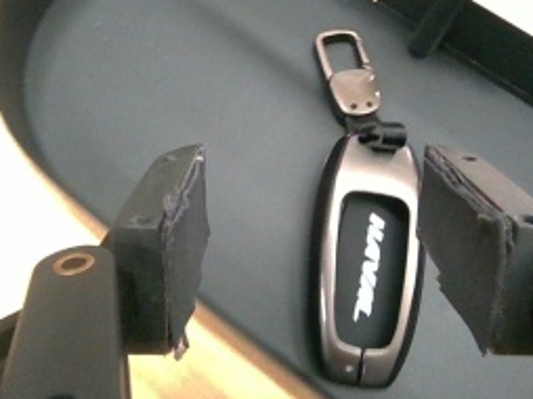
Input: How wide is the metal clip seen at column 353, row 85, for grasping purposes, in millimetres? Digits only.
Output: 22
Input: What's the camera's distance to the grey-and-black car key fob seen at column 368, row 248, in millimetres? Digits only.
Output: 160
